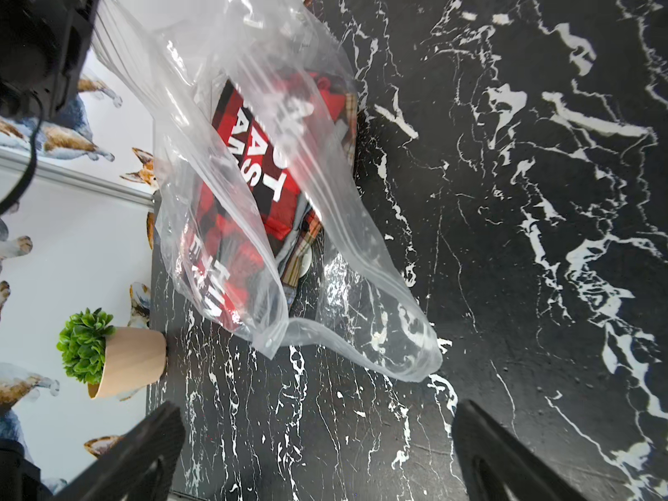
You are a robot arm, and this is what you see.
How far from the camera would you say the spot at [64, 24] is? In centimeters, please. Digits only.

15.6

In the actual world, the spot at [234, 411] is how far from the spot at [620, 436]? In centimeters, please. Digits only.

44.4

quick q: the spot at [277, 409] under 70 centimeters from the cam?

yes

